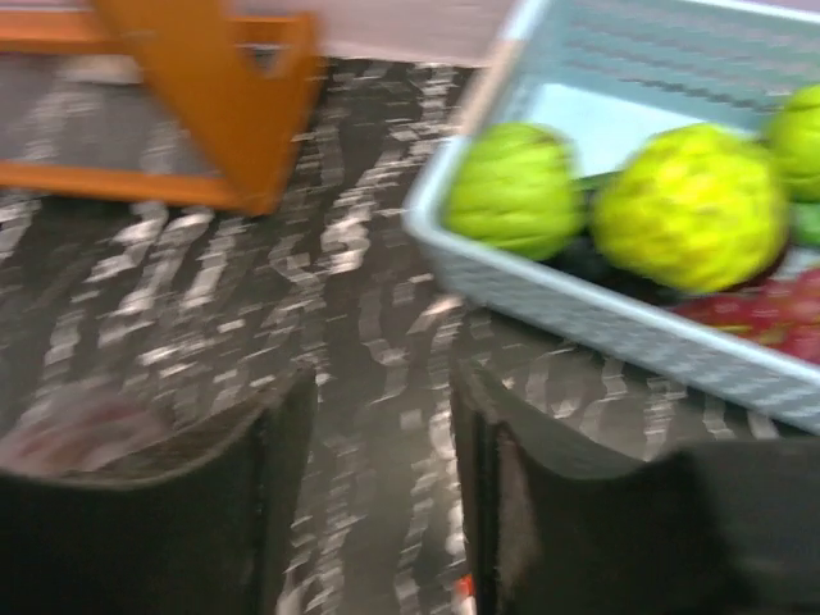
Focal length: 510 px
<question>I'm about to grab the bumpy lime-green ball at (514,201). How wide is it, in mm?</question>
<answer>64 millimeters</answer>
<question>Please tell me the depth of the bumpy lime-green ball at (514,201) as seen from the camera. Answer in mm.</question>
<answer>239 millimeters</answer>
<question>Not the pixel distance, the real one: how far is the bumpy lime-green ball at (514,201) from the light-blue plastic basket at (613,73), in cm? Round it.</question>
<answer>19 centimeters</answer>
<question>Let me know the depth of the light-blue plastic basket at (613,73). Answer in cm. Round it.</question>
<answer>36 centimeters</answer>
